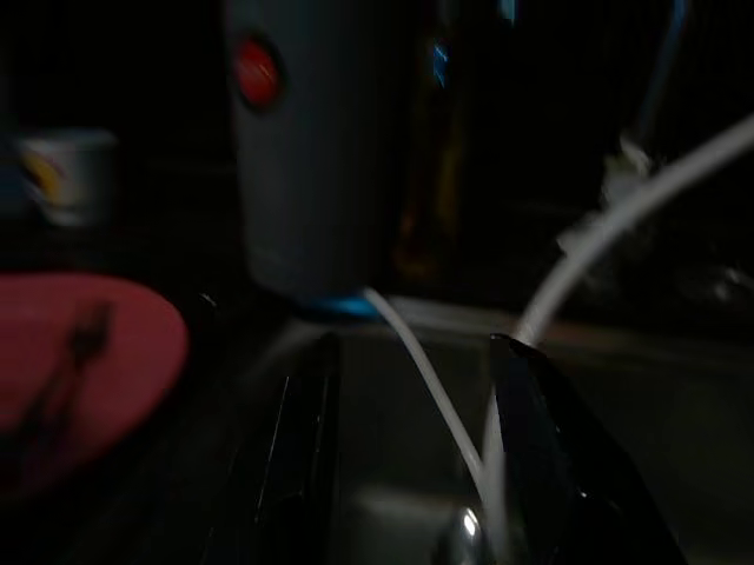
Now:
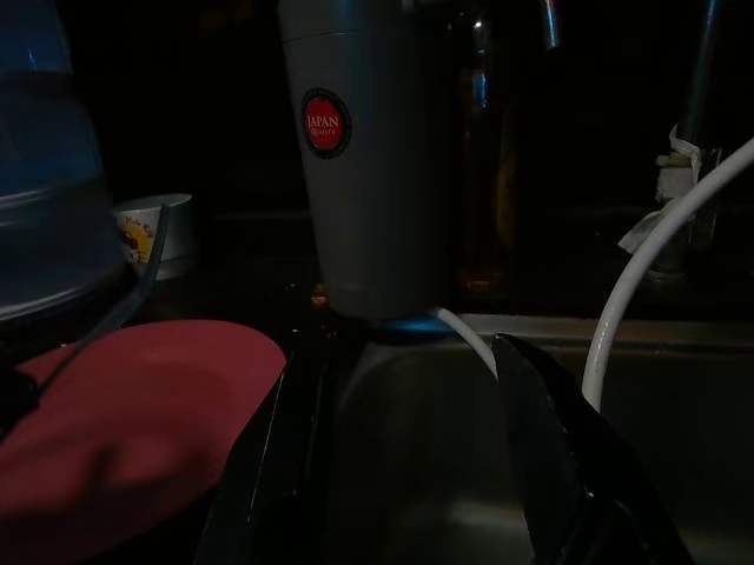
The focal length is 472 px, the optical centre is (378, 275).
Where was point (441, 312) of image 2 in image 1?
[369, 294]
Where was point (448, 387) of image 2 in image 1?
[368, 373]
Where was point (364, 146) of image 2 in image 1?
[301, 105]
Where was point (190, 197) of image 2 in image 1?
[111, 137]
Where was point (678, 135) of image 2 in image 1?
[628, 138]
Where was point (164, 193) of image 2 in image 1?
[81, 126]
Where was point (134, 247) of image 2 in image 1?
[40, 186]
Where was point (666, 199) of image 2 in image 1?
[608, 203]
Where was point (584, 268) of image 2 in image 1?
[522, 264]
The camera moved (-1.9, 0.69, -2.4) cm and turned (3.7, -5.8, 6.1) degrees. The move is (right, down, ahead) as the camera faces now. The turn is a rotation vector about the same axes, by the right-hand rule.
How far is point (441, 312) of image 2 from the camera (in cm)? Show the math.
Match in image 1: (369, 294)
Lens distortion: small
With the camera's turn undone = (369, 294) rotated by (-3.7, 5.8, -6.1) degrees = (421, 323)
Disparity in x = 421 - 441 = -20 px
Pixels from centre = 421 - 378 = 43 px
Depth = (focal length × move right - pixels from centre × move ahead) / disparity = (472 × (-1.9) - 43 × (-2.4)) / (-20) = (-896.8 - (-103.2)) / (-20) = -793.6 / (-20) = 39.7 cm
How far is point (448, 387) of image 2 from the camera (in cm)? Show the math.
Match in image 1: (368, 373)
Lens distortion: small
With the camera's turn undone = (368, 373) rotated by (-3.7, 5.8, -6.1) degrees = (428, 404)
Disparity in x = 428 - 448 = -20 px
Pixels from centre = 428 - 378 = 50 px
Depth = (focal length × move right - pixels from centre × move ahead) / disparity = (472 × (-1.9) - 50 × (-2.4)) / (-20) = (-896.8 - (-120)) / (-20) = -776.8 / (-20) = 38.8 cm
